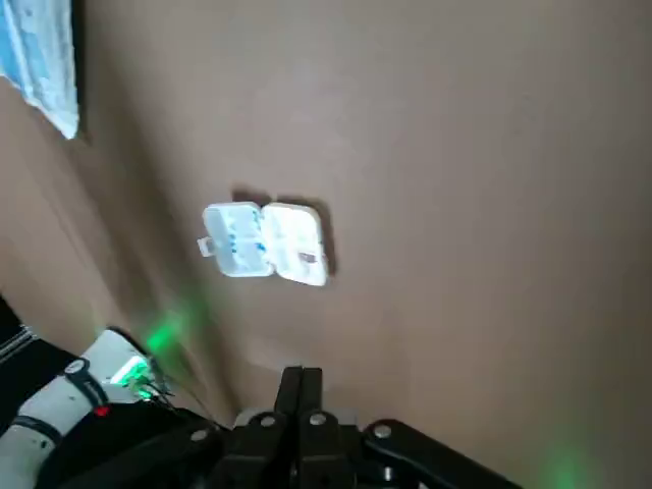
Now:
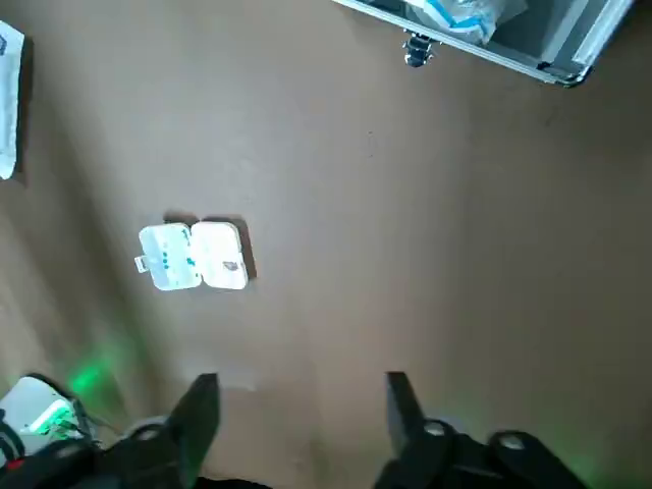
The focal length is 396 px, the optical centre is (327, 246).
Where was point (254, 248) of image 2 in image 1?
[337, 238]
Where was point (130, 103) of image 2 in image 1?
[193, 50]
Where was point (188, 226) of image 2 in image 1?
[260, 207]
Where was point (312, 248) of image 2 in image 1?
[412, 248]
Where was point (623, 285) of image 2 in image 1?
out of view
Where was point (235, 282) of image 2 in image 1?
[313, 276]
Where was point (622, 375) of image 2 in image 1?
out of view
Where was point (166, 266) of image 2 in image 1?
[233, 250]
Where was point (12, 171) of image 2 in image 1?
[76, 130]
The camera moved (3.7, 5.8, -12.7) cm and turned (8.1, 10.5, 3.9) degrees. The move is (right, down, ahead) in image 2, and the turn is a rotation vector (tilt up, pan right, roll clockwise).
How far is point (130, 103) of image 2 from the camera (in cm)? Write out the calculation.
Match in image 1: (193, 50)
Lens distortion: small
With the camera's turn undone = (193, 50) rotated by (-8.1, -10.5, -3.9) degrees = (105, 115)
Parallax in x = 105 - 130 = -25 px
Pixels from centre = 105 - 327 = -222 px
Depth = (focal length × move right - pixels from centre × move ahead) / parallax = (396 × 3.7 - (-222) × (-12.7)) / (-25) = (1465.2 - 2819.4) / (-25) = -1354.2 / (-25) = 54.2 cm
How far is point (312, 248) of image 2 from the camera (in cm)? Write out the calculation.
Match in image 1: (412, 248)
Lens distortion: small
With the camera's turn undone = (412, 248) rotated by (-8.1, -10.5, -3.9) degrees = (340, 301)
Parallax in y = 301 - 248 = 53 px
Pixels from centre = 301 - 246 = 55 px
Depth = (focal length × move down - pixels from centre × move ahead) / parallax = (396 × 5.8 - 55 × (-12.7)) / 53 = (2296.8 - (-698.5)) / 53 = 2995.3 / 53 = 56.5 cm
